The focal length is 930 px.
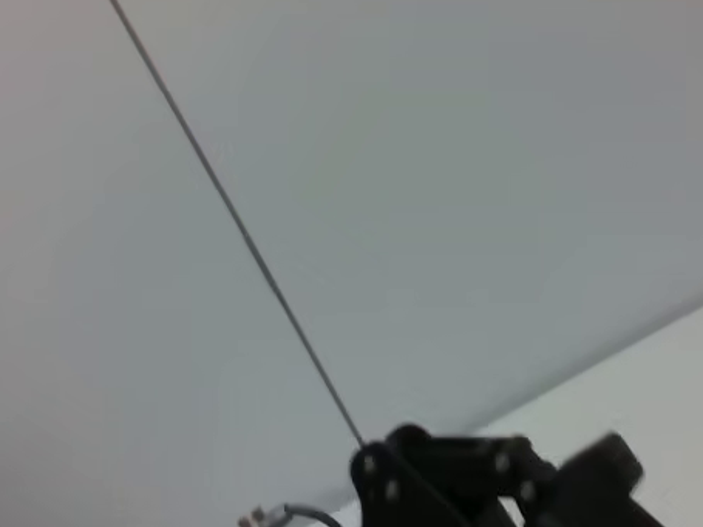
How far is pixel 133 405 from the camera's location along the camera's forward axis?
0.707 m

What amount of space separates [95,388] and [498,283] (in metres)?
0.314

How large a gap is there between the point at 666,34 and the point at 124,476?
53.0 cm

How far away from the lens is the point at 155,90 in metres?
0.661

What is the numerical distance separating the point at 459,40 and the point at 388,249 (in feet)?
0.536

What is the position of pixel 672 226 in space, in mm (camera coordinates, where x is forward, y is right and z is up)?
(742, 258, 30)

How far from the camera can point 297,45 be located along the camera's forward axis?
0.669 m

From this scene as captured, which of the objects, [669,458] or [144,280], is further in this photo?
[144,280]

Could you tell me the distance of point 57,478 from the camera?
0.711m

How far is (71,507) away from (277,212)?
270 mm

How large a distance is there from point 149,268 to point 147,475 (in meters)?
0.161

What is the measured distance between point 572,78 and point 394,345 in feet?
0.807

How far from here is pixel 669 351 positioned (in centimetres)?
71.0

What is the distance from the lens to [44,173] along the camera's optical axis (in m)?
0.662

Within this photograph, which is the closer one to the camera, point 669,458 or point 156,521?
point 669,458

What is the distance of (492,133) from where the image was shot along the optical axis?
2.308 ft

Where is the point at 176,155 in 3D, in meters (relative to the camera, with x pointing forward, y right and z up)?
(0.673, -0.123, 0.077)

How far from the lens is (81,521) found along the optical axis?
28.38 inches

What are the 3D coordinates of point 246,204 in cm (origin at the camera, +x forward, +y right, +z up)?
(68.8, -7.7, 4.3)

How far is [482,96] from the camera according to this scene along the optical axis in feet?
2.284
